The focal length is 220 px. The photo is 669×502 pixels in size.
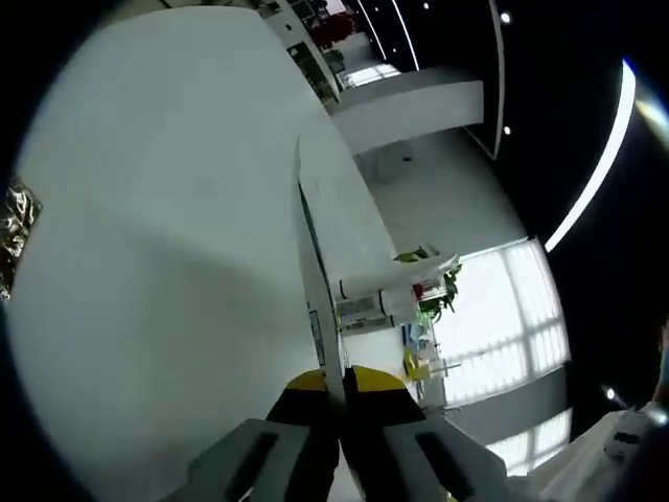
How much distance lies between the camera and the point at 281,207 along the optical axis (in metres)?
0.256

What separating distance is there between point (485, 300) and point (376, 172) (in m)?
2.384

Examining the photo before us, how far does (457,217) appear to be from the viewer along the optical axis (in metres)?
2.561

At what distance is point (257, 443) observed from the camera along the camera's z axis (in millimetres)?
46

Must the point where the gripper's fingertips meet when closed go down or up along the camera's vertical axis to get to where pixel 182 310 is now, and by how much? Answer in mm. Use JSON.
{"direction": "up", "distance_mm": 23}

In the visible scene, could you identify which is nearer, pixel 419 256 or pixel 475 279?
pixel 419 256

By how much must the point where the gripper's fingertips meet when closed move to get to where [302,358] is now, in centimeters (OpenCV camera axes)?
(-4.1, 4.6, 8.7)

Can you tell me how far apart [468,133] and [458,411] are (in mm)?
4072

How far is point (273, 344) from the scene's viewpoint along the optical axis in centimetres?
17.8

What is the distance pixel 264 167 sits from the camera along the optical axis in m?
0.239

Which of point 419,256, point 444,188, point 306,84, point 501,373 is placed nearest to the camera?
point 306,84

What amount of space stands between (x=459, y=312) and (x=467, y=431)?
148.5cm

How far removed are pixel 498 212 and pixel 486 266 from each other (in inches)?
30.97

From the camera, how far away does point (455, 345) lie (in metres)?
2.153

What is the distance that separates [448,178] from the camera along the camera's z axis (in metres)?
2.750

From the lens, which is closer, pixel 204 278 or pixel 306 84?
pixel 204 278

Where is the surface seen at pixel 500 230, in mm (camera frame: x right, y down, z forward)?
(2004, -438, 2311)

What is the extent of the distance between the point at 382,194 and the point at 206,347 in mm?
3154

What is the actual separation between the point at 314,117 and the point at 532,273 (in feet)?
9.486

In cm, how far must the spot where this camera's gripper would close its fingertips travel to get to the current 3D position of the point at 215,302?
9.1

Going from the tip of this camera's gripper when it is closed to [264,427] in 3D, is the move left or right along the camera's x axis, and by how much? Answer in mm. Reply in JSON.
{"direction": "left", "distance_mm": 23}

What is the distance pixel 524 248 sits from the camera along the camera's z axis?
2.140 m

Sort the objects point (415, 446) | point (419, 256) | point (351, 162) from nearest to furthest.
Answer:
point (415, 446) → point (351, 162) → point (419, 256)

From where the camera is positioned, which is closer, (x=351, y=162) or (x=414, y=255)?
(x=351, y=162)

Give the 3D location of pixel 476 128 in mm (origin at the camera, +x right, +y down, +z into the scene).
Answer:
(2138, -2218, 2607)

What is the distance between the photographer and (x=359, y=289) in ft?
0.843

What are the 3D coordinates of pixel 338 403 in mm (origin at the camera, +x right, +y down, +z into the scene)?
(-3, 57, 78)
